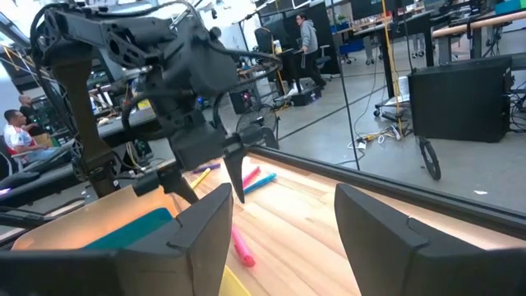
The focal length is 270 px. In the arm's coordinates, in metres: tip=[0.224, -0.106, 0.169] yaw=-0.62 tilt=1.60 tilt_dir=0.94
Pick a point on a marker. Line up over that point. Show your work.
Marker: at (271, 177)
Going straight down, the gripper lands: below the image
Error right in the image ≈ -0.037 m
Error up in the image ≈ 0.405 m
Image right, in the arm's axes = (cos(yaw), sin(yaw)) = (cos(-0.62), sin(-0.62)) = (0.814, -0.581)
Image up, in the arm's axes = (-sin(yaw), cos(yaw)) = (0.581, 0.814)
Move = error right × image right + error up × image up = -0.037 × (0.814, -0.581) + 0.405 × (0.581, 0.814) = (0.205, 0.351) m
New position = tip + move = (0.224, -0.106) + (0.205, 0.351) = (0.429, 0.245) m
Distance to move = √(0.205² + 0.351²) = 0.406 m
Lined up before the move (within 0.02 m)? 0.406 ≥ 0.02, so no
